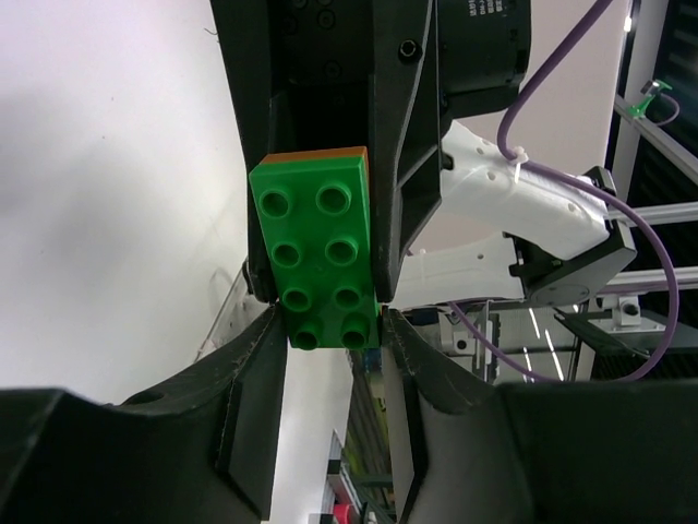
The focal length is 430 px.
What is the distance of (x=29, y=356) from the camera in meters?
0.278

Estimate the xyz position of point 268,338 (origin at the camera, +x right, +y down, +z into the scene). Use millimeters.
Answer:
(-22, 20, 113)

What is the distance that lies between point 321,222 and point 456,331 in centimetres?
91.8

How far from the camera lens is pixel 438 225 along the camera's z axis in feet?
2.739

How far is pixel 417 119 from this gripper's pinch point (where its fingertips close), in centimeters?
8.7

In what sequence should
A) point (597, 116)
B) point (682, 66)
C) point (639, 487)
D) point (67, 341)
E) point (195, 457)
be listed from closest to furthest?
1. point (639, 487)
2. point (195, 457)
3. point (67, 341)
4. point (597, 116)
5. point (682, 66)

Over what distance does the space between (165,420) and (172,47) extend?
525 mm

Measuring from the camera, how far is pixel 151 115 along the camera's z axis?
1.391 feet

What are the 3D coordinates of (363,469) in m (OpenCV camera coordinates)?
(0.108, 2.149, 4.408)

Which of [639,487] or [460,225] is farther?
[460,225]

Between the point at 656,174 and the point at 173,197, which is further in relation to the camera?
the point at 656,174

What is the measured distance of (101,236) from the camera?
1.139 feet

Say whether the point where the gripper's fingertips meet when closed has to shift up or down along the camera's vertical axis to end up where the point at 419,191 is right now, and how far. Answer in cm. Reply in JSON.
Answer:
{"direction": "up", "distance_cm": 4.9}

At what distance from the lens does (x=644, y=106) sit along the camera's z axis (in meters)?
1.386

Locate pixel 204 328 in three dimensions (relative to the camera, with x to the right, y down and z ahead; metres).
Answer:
(-0.168, 0.074, 0.483)

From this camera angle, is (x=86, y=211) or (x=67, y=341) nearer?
(x=67, y=341)

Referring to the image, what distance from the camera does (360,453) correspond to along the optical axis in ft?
14.204

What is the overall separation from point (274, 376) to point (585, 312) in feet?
2.993

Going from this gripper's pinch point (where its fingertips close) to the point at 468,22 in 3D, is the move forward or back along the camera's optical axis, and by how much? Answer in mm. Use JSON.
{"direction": "forward", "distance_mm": 70}

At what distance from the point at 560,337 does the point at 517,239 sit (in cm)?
478.9

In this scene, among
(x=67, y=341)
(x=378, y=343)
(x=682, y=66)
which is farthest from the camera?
(x=682, y=66)

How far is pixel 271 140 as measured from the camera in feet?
0.477

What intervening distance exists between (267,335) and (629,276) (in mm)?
897

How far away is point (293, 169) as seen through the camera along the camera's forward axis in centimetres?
12.0

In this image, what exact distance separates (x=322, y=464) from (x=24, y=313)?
68.7 cm

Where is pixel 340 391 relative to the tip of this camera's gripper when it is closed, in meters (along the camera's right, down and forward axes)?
(-0.023, 0.293, 0.885)

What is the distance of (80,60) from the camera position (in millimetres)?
343
